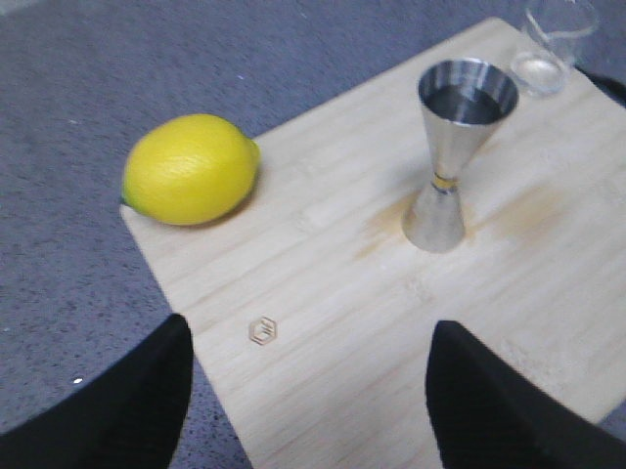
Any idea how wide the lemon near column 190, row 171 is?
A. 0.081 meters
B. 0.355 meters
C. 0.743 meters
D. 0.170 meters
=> A.
